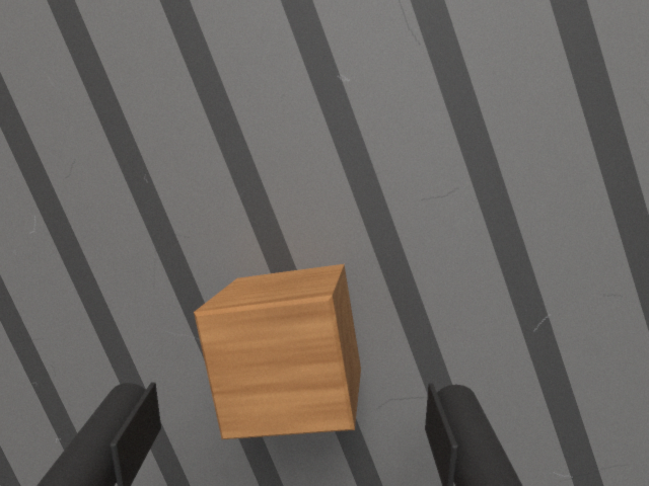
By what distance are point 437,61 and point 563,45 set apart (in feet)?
0.123

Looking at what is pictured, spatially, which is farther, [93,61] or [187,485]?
[187,485]

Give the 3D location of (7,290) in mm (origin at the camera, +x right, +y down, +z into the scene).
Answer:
(-127, 19, 175)

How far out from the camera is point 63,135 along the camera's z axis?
0.525ft

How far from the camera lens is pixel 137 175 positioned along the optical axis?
0.159 meters

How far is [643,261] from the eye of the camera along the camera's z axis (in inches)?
5.58

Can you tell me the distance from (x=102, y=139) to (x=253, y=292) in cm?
8.2

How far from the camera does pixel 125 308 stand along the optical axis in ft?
0.555

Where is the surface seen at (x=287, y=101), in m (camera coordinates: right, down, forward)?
(-0.013, -0.048, 0.147)

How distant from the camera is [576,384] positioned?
0.152 meters

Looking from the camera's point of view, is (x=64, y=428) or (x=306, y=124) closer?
(x=306, y=124)

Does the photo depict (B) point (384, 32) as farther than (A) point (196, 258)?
No

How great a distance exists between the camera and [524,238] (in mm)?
145

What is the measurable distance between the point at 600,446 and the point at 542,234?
8.0cm

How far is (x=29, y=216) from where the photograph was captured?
0.168 meters

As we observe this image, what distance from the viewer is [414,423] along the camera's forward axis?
0.162 metres

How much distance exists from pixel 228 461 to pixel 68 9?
178 millimetres

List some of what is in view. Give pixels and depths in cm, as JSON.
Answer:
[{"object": "block", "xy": [282, 353], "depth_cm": 12.1}]
